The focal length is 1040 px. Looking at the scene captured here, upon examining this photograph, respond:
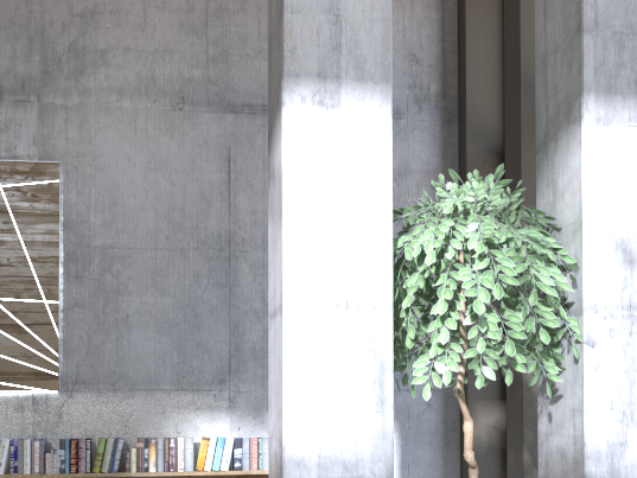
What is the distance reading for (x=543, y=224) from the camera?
4.22 m

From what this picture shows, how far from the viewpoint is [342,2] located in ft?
12.9

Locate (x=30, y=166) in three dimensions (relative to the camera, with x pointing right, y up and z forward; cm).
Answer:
(-189, 46, 702)

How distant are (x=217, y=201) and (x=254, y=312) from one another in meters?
0.80

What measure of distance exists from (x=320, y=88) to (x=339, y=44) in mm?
179

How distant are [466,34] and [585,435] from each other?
13.8 feet

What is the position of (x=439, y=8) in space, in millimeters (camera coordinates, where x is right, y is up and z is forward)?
(866, 1621, 7649)

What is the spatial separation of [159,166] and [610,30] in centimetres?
380

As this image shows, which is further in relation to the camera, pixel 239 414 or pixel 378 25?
pixel 239 414

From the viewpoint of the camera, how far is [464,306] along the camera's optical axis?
4.10 m

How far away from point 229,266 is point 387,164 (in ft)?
11.2

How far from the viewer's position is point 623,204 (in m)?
3.99

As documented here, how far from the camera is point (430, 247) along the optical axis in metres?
3.77

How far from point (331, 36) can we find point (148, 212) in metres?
3.47

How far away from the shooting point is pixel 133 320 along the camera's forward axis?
22.9 feet

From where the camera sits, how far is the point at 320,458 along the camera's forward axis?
3.67 meters

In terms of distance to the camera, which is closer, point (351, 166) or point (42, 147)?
point (351, 166)

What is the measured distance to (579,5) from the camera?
4093 mm

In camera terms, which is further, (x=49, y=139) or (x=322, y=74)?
(x=49, y=139)

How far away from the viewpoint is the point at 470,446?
4.00 meters

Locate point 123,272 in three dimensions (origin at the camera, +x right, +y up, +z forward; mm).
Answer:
(-1301, -229, 7033)
